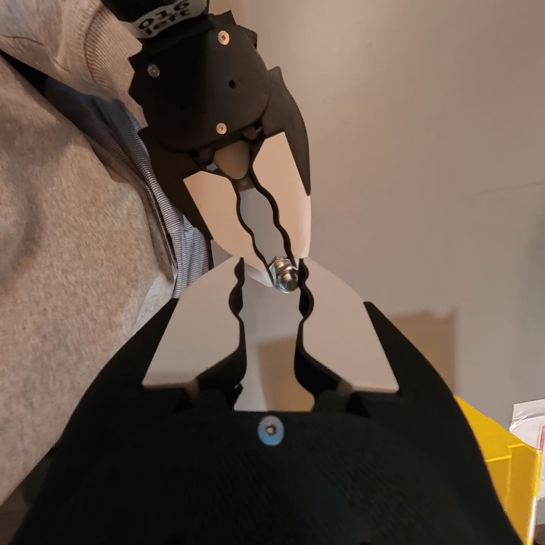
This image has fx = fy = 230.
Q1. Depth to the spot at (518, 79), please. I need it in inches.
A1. Close to 10.6 in.

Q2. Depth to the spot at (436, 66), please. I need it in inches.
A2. Close to 10.2 in.

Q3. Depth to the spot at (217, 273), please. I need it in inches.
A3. Close to 4.3 in.

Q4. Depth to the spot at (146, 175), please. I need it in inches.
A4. Close to 11.9 in.

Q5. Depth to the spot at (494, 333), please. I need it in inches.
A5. Close to 13.3 in.

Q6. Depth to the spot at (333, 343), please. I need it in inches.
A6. Close to 3.0 in.

